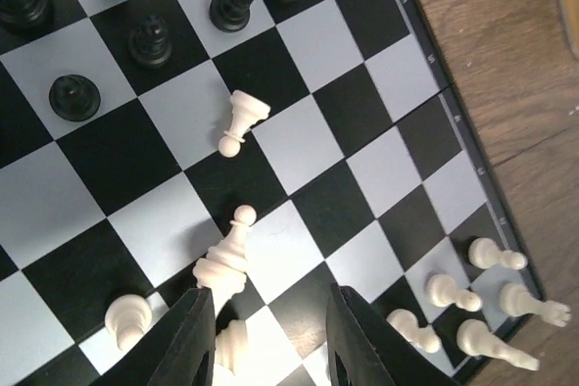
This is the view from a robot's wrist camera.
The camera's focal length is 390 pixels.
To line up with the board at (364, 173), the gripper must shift right.
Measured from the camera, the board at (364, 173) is 17.4 cm away.
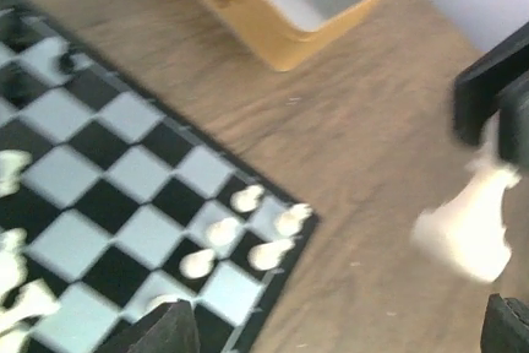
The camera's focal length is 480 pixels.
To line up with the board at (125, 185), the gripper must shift left.
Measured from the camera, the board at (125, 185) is 31.2 cm away.
